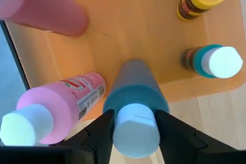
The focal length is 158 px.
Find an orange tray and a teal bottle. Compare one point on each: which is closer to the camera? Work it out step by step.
Orange tray: at (157, 48), depth ≈ 23.4 cm
Teal bottle: at (213, 61), depth ≈ 13.4 cm
Comparison: 13.4 < 23.4
Closer to the camera: teal bottle
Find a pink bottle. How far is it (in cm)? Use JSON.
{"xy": [55, 109], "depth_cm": 12.1}
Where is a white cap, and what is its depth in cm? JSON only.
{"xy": [136, 131], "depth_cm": 8.4}
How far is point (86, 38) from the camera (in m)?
0.245
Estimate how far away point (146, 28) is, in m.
0.230
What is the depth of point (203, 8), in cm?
16.0
